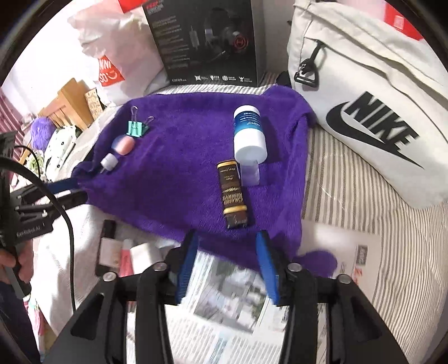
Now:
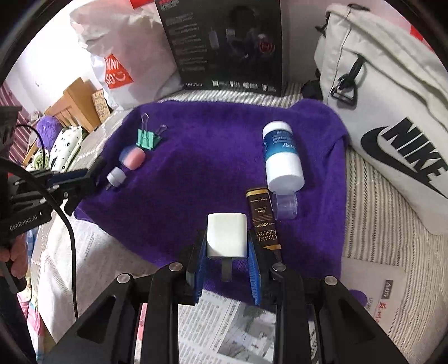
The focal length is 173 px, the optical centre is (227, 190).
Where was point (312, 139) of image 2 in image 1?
[279, 120]
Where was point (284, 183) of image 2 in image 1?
[248, 154]
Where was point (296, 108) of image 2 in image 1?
[266, 94]
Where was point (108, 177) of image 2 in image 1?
[102, 162]
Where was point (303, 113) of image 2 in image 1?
[272, 98]
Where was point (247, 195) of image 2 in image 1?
[218, 166]
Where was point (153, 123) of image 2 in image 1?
[142, 115]
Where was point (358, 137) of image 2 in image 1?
[323, 115]
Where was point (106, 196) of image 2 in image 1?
[100, 179]
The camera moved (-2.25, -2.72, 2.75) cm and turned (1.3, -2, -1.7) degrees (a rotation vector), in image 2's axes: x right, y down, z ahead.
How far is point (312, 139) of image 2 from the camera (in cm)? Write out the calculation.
Same point in image 1: (279, 120)
Lens distortion: too large to triangulate
Depth by eye ≈ 18.6 cm
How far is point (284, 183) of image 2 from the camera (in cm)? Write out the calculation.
Same point in image 1: (248, 154)
Lens distortion: small
Without the rotation = (248, 154) rotated by (-1.3, 2, 1.7) degrees = (255, 159)
Shift in x = 255 - 284 = -29 px
Pixels from centre = 255 - 227 = 28 px
Depth = (focal length * move right - pixels from centre * move ahead) / shift = (173 * (-2.25) - 28 * 2.75) / (-29) = (-389.25 - 77) / (-29) = -466.25 / (-29) = 16.1 cm
